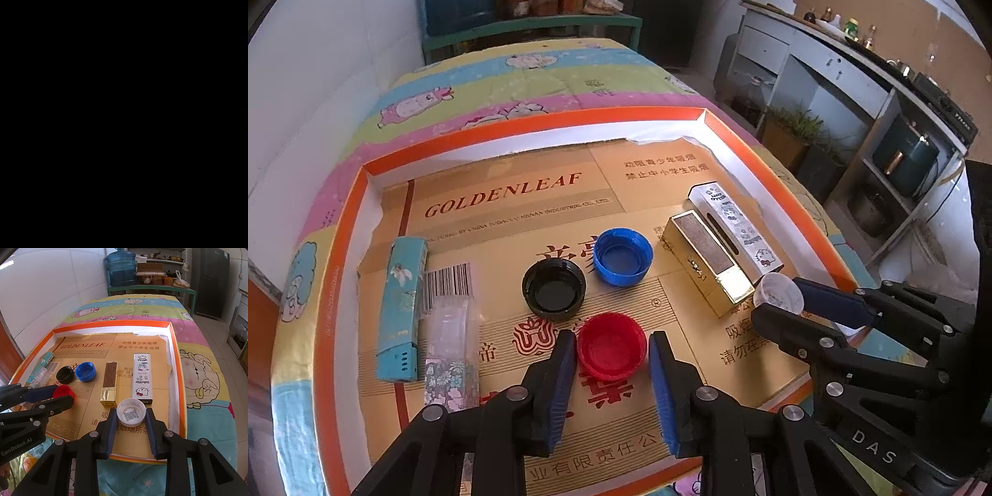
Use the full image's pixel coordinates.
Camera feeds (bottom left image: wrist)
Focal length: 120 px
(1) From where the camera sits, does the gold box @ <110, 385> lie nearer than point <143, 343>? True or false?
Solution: true
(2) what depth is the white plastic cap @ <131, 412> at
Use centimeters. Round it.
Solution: about 12 centimeters
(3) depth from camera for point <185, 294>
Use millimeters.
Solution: about 1605 millimeters
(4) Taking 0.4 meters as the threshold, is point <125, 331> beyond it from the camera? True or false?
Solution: false
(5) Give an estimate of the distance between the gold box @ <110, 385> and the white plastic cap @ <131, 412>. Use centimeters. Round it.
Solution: about 4 centimeters
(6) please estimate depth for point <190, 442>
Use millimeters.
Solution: about 63 millimeters
